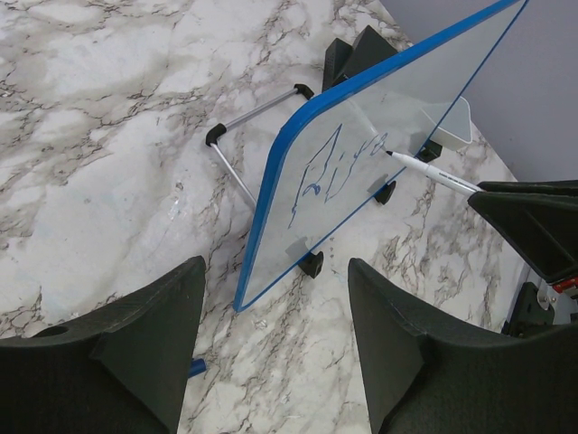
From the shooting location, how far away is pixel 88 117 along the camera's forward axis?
29.6 cm

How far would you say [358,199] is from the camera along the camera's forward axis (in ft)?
1.148

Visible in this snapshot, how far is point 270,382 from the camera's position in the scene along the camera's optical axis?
0.311 m

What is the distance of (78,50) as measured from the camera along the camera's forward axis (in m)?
0.307

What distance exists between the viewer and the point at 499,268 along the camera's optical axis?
517mm

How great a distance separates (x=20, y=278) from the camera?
9.67 inches

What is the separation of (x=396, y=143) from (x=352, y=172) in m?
0.067

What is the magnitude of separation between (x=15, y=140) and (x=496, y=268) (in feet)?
1.904

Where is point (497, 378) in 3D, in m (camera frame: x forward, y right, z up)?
(0.048, 0.028, -0.021)

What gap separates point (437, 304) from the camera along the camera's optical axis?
436mm

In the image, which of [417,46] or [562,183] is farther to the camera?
[562,183]

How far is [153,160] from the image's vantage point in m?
0.312

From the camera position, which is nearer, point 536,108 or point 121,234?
point 121,234

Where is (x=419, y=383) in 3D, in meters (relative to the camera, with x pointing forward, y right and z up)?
(0.067, 0.024, -0.031)

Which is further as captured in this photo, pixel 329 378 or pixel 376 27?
pixel 376 27

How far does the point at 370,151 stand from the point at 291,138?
127 millimetres

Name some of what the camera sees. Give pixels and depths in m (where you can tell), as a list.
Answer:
- pen (433, 170): 0.272 m
- whiteboard (312, 226)
- thin wire stand (234, 173)

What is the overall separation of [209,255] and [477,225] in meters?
0.401
